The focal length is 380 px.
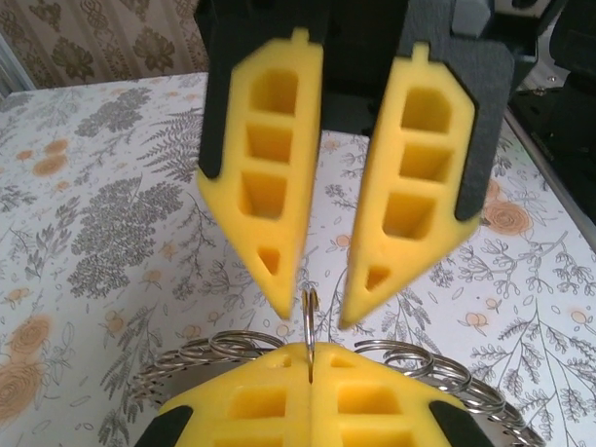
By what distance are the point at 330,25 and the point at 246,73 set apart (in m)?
0.033

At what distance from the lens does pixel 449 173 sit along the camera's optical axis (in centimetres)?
8.2

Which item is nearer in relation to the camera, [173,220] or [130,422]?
[130,422]

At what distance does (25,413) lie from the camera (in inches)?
9.92

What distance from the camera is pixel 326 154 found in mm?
409

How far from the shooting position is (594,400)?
0.712ft

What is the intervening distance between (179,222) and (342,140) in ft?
0.643

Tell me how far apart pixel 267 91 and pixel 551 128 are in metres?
0.381

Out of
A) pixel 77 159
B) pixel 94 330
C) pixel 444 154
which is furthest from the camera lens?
pixel 77 159

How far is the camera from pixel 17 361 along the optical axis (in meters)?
0.279

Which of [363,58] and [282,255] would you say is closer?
[282,255]

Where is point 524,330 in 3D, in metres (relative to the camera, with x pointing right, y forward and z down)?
(0.152, 0.251, 0.072)

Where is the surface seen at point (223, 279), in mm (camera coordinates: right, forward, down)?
(-60, 309, 46)

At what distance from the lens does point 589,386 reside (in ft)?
0.730

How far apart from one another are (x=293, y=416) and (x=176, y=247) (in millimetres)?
298

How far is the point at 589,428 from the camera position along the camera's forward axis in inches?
8.18

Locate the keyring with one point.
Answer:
(311, 318)

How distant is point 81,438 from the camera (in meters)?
0.237
